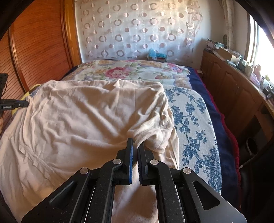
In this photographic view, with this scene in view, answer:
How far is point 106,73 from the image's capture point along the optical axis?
1.007m

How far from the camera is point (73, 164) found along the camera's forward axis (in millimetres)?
127

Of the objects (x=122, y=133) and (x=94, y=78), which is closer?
(x=122, y=133)

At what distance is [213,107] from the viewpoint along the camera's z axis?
23.65 inches

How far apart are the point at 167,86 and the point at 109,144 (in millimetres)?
214

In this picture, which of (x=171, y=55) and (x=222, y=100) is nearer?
(x=222, y=100)

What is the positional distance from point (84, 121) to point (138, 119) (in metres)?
0.101

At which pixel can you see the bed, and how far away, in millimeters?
(196, 80), 882 millimeters

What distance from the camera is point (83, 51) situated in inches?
70.98

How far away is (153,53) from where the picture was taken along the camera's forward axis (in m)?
1.626

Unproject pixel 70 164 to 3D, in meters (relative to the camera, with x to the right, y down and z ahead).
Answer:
(-0.097, 0.078, 0.127)

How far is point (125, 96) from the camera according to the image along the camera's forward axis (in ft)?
0.686

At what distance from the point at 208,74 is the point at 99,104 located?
1876 mm

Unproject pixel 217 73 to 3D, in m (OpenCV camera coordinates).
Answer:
(1.215, -0.584, 1.103)

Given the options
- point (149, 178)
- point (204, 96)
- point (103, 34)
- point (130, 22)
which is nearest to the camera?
point (149, 178)

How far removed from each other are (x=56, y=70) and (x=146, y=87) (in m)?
1.194

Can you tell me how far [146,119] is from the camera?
0.170m

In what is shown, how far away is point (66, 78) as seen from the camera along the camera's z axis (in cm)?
90.6
